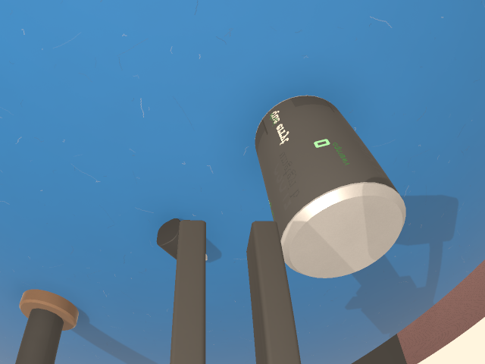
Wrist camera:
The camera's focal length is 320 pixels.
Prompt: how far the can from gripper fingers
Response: roughly 5.4 centimeters

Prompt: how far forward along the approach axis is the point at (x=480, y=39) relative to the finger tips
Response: roughly 13.7 centimeters

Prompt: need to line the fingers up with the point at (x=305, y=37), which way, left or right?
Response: right

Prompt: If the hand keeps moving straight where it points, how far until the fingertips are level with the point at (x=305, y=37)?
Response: roughly 13.2 centimeters

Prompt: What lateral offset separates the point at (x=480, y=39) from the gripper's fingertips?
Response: right 22.3 centimeters

